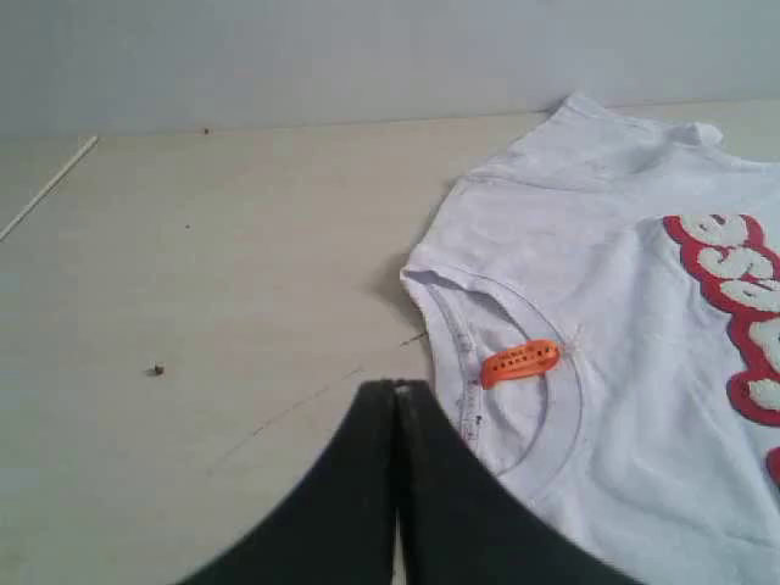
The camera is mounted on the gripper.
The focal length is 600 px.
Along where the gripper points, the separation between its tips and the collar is twenty-three centimetres.
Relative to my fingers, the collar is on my right.
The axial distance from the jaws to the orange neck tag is twenty-one centimetres.
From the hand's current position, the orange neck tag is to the right.
